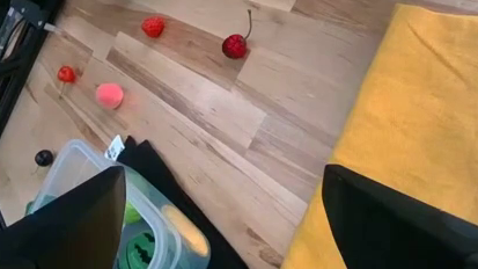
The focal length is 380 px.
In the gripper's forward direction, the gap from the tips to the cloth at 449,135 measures 4.3 inches.
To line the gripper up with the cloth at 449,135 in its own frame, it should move 5.6 inches to the right and 1.3 inches down.
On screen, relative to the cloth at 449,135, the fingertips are lower.
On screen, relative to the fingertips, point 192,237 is lower.
